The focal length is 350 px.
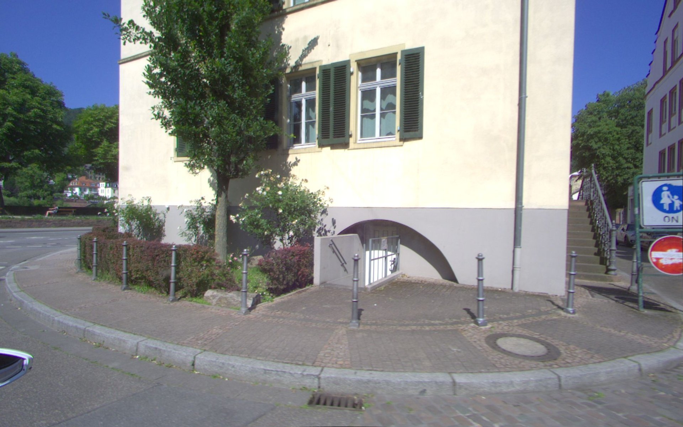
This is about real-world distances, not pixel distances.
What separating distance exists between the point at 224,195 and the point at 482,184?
5458 millimetres

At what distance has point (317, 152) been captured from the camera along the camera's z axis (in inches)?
338

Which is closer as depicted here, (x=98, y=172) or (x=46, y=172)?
(x=46, y=172)

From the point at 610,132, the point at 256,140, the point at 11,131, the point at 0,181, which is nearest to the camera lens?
the point at 256,140

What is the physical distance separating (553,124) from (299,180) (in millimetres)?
5226

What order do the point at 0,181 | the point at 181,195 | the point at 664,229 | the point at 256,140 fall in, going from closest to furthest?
the point at 664,229
the point at 256,140
the point at 181,195
the point at 0,181

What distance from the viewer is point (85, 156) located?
4167cm

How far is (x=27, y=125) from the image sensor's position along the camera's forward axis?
1199 inches

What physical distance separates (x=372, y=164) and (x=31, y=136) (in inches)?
1478

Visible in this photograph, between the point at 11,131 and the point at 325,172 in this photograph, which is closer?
the point at 325,172

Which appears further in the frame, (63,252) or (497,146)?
(63,252)

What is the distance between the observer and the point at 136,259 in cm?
658

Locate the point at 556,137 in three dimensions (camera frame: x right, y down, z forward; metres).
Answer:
(3.88, -1.44, 6.31)

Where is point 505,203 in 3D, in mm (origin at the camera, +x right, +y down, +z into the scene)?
(3134, -306, 6685)

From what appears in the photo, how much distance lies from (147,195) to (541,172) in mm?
11482

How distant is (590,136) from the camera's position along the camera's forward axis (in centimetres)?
4436

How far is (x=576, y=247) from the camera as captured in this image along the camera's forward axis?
30.4 ft

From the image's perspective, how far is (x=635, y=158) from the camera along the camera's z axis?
4224 cm

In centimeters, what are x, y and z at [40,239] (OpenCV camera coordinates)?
(-1656, 101, 1920)

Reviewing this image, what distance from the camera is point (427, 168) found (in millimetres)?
7379

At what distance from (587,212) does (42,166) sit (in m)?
41.0

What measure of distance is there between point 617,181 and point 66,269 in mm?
53892

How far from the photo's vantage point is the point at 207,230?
940cm
